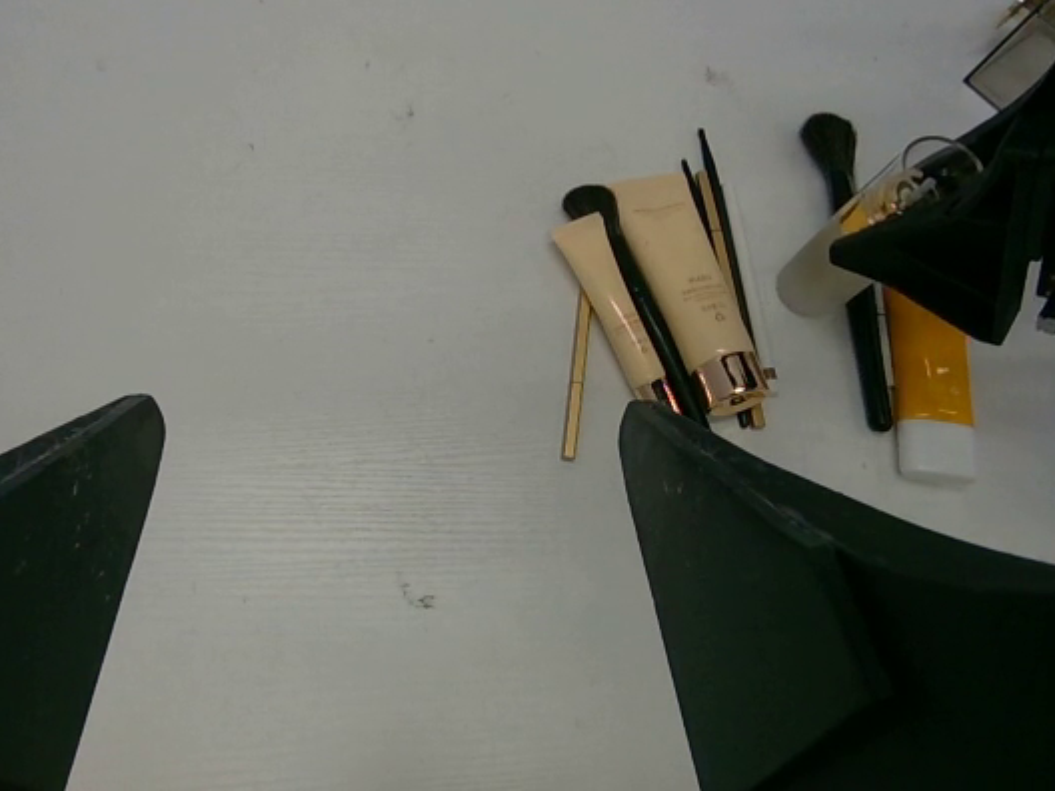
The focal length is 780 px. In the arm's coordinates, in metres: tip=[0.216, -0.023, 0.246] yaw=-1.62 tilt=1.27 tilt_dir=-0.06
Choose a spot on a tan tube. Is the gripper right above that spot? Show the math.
Tan tube: pixel (664, 232)
Where the gripper would land: (392, 552)
Error right in the picture ~ 0.142 m
Error up in the picture ~ 0.165 m
Picture right, in the arm's axes = (cos(yaw), sin(yaw)) = (cos(-1.62), sin(-1.62)) = (-0.049, -0.999)
Picture up, in the arm's axes = (-sin(yaw), cos(yaw)) = (0.999, -0.049)
Move = error right * picture right + error up * picture up = 0.142 * (-0.049, -0.999) + 0.165 * (0.999, -0.049) = (0.158, -0.150) m
Target = tip + move = (0.216, -0.023) + (0.158, -0.150) = (0.374, -0.173) m
Distance to move = sqrt(0.158**2 + (-0.150)**2) = 0.218 m
Lined up (within 0.02 m)? 0.218 >= 0.02, so no
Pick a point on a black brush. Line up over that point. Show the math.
Black brush: pixel (830, 136)
Where the gripper would land: (392, 552)
Error right in the picture ~ 0.249 m
Error up in the picture ~ 0.233 m
Picture right, in the arm's axes = (cos(yaw), sin(yaw)) = (cos(-1.62), sin(-1.62)) = (-0.049, -0.999)
Picture up, in the arm's axes = (-sin(yaw), cos(yaw)) = (0.999, -0.049)
Move = error right * picture right + error up * picture up = 0.249 * (-0.049, -0.999) + 0.233 * (0.999, -0.049) = (0.221, -0.260) m
Target = tip + move = (0.216, -0.023) + (0.221, -0.260) = (0.437, -0.283) m
Distance to move = sqrt(0.221**2 + (-0.260)**2) = 0.341 m
Lined up before the move (within 0.02 m)? 0.341 >= 0.02, so no
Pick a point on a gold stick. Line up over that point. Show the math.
Gold stick: pixel (584, 306)
Where the gripper would land: (392, 552)
Error right in the picture ~ 0.100 m
Error up in the picture ~ 0.127 m
Picture right, in the arm's axes = (cos(yaw), sin(yaw)) = (cos(-1.62), sin(-1.62)) = (-0.049, -0.999)
Picture up, in the arm's axes = (-sin(yaw), cos(yaw)) = (0.999, -0.049)
Move = error right * picture right + error up * picture up = 0.100 * (-0.049, -0.999) + 0.127 * (0.999, -0.049) = (0.122, -0.106) m
Target = tip + move = (0.216, -0.023) + (0.122, -0.106) = (0.338, -0.129) m
Distance to move = sqrt(0.122**2 + (-0.106)**2) = 0.162 m
Lined up before the move (within 0.02 m)? 0.162 >= 0.02, so no
